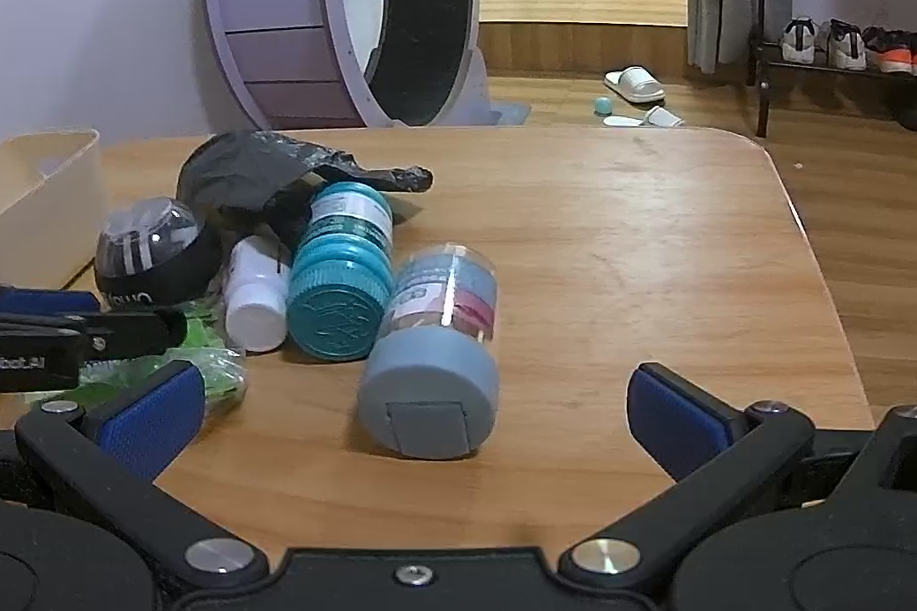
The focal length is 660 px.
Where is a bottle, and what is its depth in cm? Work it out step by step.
Location: (428, 390)
Opposite edges: (373, 348), (492, 353)
Apparent size = sqrt((492 - 373)^2 + (353 - 348)^2) = 119 px
Physical size: about 4.1 cm
Depth = focal length * physical size / apparent size = 660 * 4.1 / 119 = 22.7 cm
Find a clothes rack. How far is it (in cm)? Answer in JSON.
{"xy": [766, 55], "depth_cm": 157.3}
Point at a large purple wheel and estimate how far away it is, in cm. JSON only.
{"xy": [276, 16], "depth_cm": 113.3}
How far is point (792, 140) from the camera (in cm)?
149.4
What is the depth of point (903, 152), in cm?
136.4
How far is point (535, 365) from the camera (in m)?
0.27
